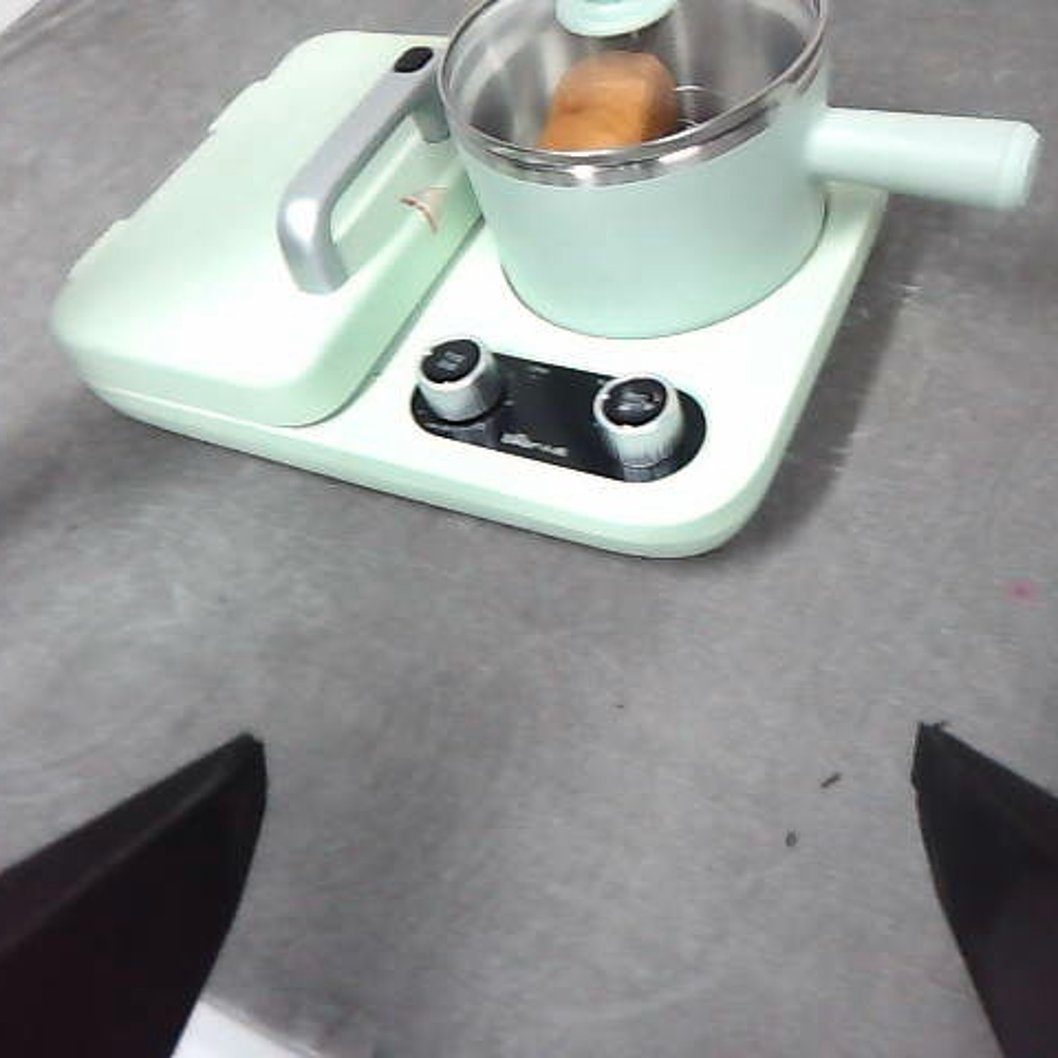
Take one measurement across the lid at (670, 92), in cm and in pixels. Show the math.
True size ≈ 14.4 cm
Edge pixels: (441, 92), (796, 92)
Size in the image = 796 - 441 = 355 px
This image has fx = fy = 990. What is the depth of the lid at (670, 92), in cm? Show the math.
Depth = focal length · true size / size in the image = 990 · 14.4 / 355 = 40.2 cm
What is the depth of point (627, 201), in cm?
37.1
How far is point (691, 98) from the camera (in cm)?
42.4
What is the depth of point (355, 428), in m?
0.43
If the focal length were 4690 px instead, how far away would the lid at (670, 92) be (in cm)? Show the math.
Depth = focal length · true size / size in the image = 4690 · 14.4 / 355 = 190.2 cm
